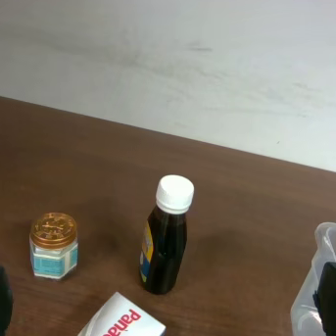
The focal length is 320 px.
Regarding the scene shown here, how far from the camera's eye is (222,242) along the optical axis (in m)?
0.380

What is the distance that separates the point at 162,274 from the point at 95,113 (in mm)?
437

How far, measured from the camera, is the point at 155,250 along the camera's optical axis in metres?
0.275

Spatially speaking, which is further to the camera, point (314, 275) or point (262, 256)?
point (262, 256)

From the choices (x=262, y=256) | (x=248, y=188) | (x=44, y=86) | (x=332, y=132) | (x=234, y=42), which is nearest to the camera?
(x=262, y=256)

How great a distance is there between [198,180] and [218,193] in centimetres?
4.0

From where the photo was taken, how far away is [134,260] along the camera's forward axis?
0.330 meters

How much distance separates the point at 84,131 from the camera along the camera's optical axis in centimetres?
57.2

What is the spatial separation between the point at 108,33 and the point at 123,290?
45.8 centimetres

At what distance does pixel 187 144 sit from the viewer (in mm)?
607

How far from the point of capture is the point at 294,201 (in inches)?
19.48

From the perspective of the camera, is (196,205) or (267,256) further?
(196,205)

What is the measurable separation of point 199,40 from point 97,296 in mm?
451

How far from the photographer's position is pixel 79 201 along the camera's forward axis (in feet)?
1.306

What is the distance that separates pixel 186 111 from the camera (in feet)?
2.020

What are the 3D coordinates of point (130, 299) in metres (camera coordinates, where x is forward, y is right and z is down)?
(0.289, -0.034, 0.120)

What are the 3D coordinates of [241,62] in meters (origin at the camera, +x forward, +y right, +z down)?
(0.562, 0.130, -0.187)
